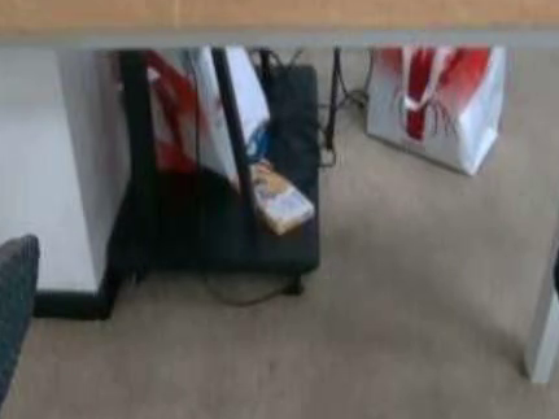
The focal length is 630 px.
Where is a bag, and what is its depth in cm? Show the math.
Location: (435, 99)
Opposite edges: (369, 102), (501, 112)
Size in the image = sqrt((501 - 369)**2 + (112 - 102)**2) = 132 px
Real size ~ 32.1 cm
Distance = focal length * real size / size in the image = 630 * 32.1 / 132 = 153.2 cm
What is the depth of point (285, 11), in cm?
24.0
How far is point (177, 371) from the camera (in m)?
1.123
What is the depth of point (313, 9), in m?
0.239
